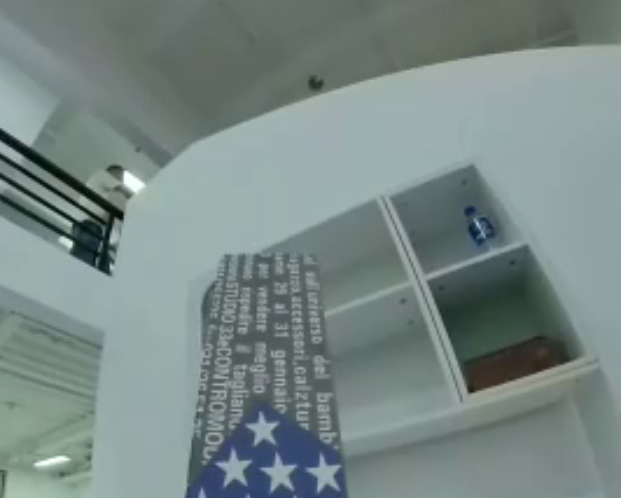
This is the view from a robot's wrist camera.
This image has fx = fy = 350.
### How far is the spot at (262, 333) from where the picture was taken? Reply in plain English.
Approximately 117 millimeters.

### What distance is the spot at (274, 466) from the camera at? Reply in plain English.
Around 86 millimeters.

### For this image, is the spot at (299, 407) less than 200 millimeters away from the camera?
Yep.

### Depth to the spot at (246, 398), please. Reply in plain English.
99 millimeters, roughly.

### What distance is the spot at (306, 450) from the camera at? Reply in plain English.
The spot at (306, 450) sits about 90 millimeters away.

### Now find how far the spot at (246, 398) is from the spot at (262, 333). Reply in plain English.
approx 25 millimeters

